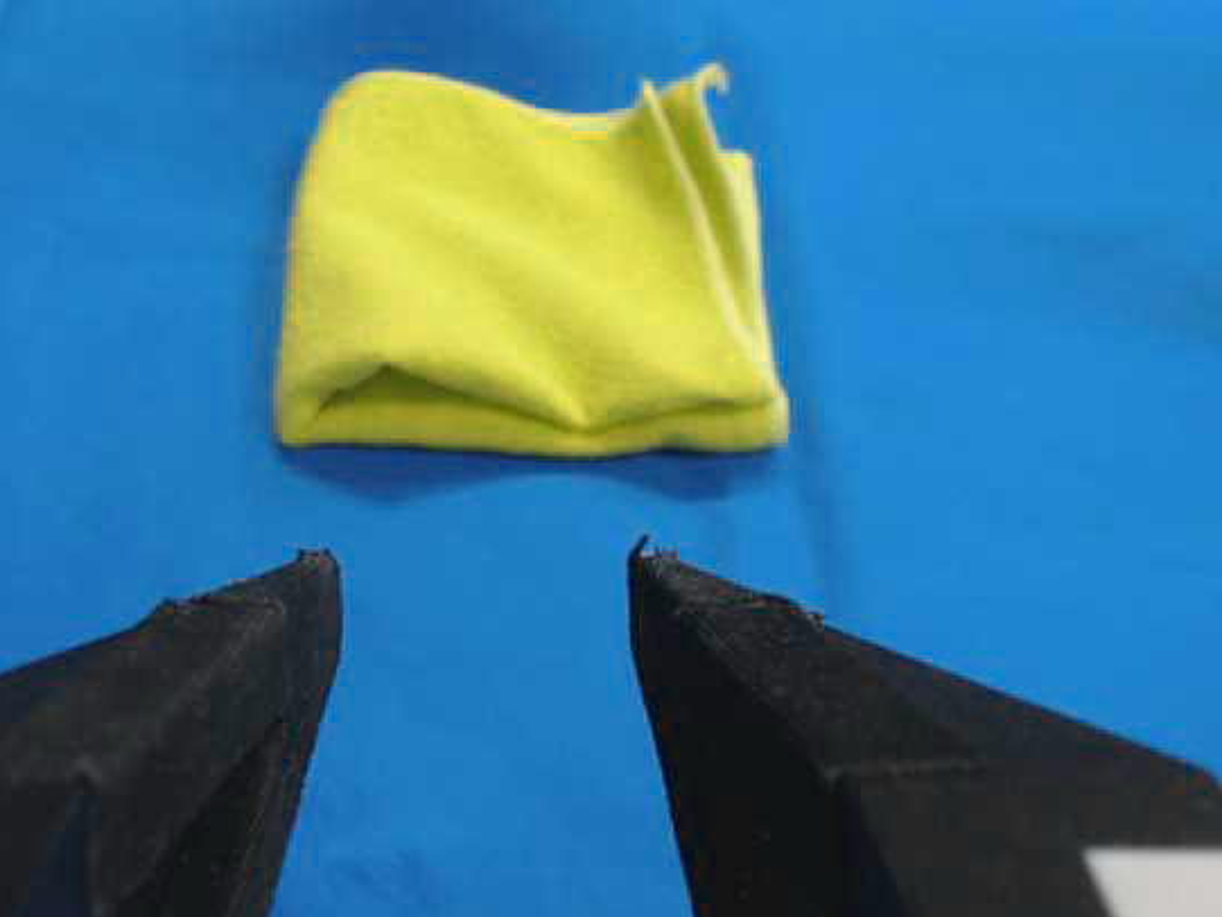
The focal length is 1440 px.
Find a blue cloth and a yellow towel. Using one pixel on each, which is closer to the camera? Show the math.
Blue cloth: pixel (35, 193), depth ~ 47.4 cm
Yellow towel: pixel (527, 281), depth ~ 42.2 cm
Depths: 42.2 < 47.4
Closer: yellow towel
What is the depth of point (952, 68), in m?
0.517
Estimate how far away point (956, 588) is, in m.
0.381
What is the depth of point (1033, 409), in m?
0.418
